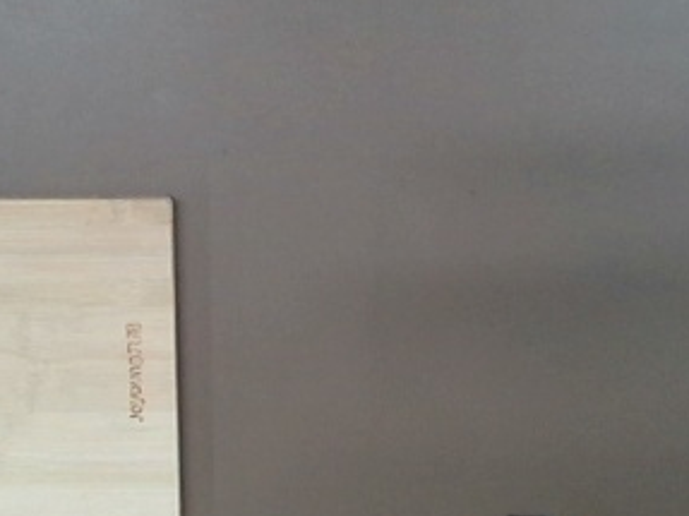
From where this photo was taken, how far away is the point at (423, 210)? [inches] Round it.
25 inches

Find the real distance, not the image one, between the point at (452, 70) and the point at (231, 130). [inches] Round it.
6 inches

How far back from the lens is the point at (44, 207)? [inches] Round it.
23 inches

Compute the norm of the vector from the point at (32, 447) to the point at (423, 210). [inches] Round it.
12 inches

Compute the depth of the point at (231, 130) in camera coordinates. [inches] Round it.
24 inches

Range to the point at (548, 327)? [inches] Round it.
26 inches

